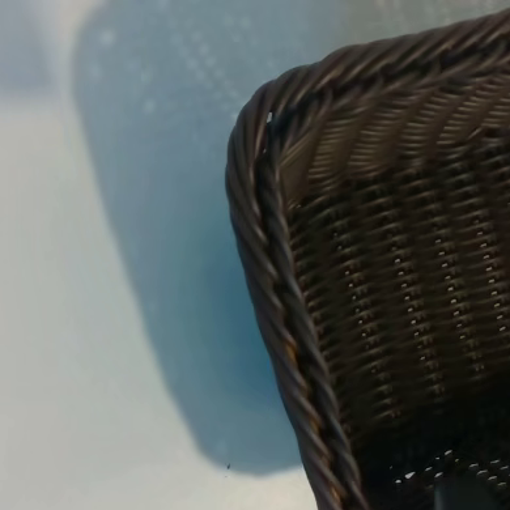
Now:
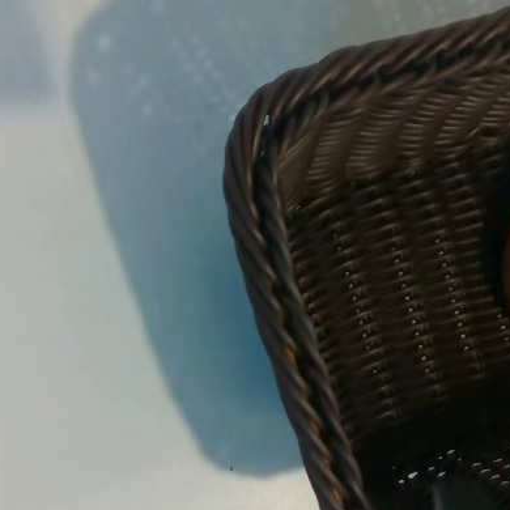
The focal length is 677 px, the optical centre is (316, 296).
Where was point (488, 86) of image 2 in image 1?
[490, 87]
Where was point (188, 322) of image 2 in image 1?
[188, 319]
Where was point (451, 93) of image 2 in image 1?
[454, 93]
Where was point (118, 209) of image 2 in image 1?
[119, 205]
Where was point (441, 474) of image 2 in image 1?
[438, 474]
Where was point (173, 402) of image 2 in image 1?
[171, 399]
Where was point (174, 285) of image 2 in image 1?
[174, 282]
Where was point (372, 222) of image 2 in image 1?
[372, 222]
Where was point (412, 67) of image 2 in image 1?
[415, 66]
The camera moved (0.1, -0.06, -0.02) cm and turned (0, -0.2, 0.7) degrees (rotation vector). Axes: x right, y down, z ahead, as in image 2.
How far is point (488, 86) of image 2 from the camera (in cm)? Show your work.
Same point in image 1: (490, 87)
Lens distortion: small
With the camera's turn undone = (490, 87) rotated by (0, 0.2, -0.7) degrees = (490, 85)
Shift in x = 490 - 488 = 2 px, too small to triangulate
Depth ~ 28.2 cm
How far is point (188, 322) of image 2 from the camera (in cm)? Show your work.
Same point in image 1: (188, 319)
Lens distortion: small
With the camera's turn undone = (188, 319) rotated by (0, 0.2, -0.7) degrees = (191, 321)
Shift in x = 191 - 188 = 3 px, too small to triangulate
Depth ~ 31.8 cm
